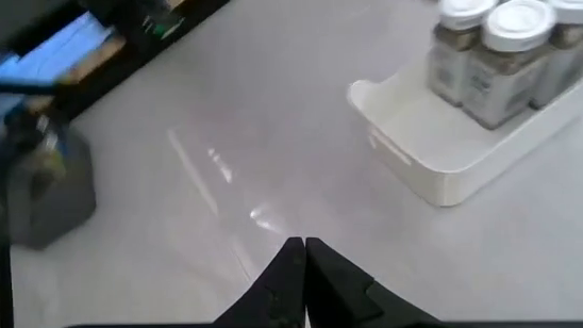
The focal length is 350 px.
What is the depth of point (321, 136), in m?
0.428
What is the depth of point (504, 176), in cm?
32.8
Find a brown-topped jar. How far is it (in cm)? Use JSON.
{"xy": [564, 62], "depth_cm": 28.1}
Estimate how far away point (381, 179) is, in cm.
37.3
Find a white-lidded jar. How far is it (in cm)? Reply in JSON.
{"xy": [507, 58], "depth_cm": 27.5}
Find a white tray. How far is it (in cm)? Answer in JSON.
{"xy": [446, 154], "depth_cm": 35.4}
